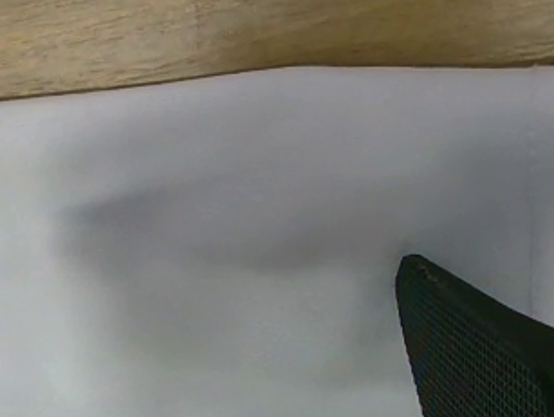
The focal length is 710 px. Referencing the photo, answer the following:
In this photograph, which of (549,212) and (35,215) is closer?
(549,212)

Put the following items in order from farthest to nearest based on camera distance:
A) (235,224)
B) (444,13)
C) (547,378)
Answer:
1. (235,224)
2. (444,13)
3. (547,378)

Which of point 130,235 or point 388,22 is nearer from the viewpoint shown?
point 388,22

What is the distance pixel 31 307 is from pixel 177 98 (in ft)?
0.224

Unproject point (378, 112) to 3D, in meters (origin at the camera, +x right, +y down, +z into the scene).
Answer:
(0.020, -0.020, 0.146)

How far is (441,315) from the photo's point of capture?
0.123 meters

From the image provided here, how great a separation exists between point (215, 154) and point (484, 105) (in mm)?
56

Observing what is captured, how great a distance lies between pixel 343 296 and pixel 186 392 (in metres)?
0.048

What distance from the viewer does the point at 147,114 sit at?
6.08 inches

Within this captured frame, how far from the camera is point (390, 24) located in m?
0.140

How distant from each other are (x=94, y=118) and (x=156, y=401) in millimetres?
73

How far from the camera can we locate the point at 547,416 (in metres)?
0.085

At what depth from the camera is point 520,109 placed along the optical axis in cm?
14.1

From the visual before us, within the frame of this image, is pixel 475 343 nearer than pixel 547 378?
No

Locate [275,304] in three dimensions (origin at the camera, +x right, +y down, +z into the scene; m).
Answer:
(-0.001, 0.022, 0.163)

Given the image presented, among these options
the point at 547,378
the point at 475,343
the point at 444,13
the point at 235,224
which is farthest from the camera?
the point at 235,224

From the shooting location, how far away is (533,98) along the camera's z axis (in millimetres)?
140

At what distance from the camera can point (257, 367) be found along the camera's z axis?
0.170 metres

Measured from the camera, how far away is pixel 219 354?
0.170 meters

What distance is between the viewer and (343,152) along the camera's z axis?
150 mm

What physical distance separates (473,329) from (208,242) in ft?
0.231

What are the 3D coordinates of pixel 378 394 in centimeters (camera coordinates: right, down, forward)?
(2.3, 4.2, 16.6)
